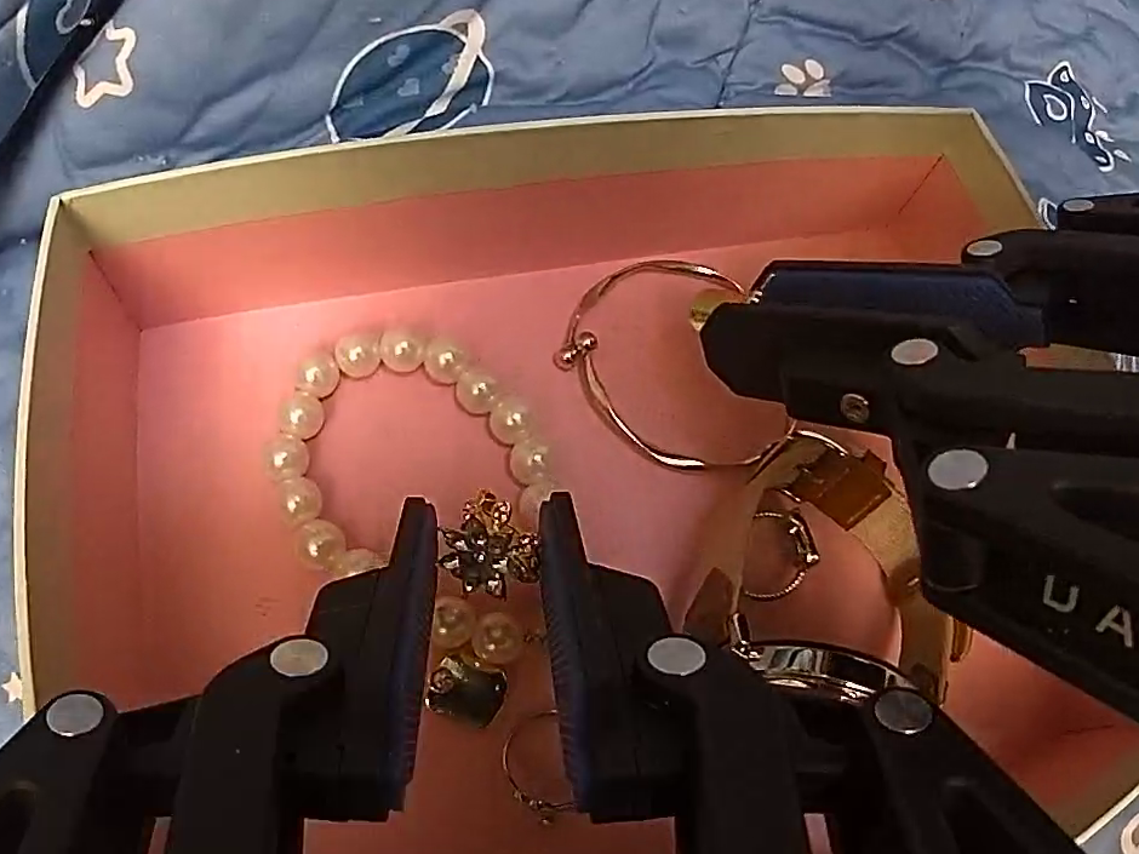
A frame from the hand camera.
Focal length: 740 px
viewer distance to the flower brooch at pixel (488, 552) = 13.6 cm
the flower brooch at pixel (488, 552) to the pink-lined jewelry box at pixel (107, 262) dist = 9.3 cm
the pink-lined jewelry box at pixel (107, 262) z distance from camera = 13.1 cm
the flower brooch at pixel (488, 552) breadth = 1.6 cm
